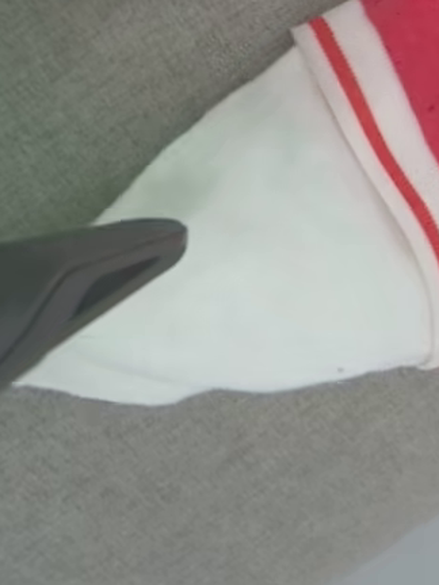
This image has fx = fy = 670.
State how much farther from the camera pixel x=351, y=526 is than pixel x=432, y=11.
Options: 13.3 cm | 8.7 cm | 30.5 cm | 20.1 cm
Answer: 13.3 cm
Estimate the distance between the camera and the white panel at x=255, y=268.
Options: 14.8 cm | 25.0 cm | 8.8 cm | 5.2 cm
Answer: 14.8 cm
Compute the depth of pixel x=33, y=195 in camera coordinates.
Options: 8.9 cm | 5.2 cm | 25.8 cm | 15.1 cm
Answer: 15.1 cm
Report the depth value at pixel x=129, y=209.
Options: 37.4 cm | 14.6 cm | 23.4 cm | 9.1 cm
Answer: 14.6 cm
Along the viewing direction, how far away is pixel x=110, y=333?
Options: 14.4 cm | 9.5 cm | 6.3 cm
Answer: 14.4 cm
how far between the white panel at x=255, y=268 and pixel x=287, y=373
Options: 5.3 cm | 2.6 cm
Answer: 2.6 cm
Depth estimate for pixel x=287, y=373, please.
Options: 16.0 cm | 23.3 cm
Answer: 16.0 cm
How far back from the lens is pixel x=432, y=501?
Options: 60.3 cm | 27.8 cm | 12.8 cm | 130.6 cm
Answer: 27.8 cm
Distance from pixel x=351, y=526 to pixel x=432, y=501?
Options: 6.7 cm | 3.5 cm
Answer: 3.5 cm
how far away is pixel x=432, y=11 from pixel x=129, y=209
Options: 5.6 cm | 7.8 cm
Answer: 7.8 cm
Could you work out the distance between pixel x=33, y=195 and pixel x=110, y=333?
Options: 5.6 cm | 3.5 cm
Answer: 3.5 cm
